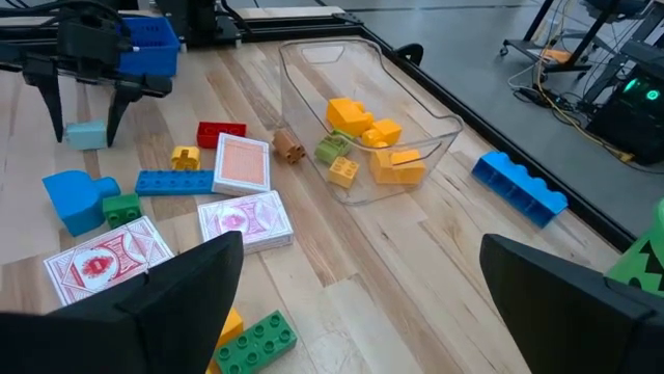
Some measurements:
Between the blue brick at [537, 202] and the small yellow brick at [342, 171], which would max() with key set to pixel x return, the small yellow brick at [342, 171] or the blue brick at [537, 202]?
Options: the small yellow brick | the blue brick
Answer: the blue brick
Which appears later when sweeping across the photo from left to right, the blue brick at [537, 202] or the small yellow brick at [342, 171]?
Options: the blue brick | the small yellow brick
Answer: the blue brick
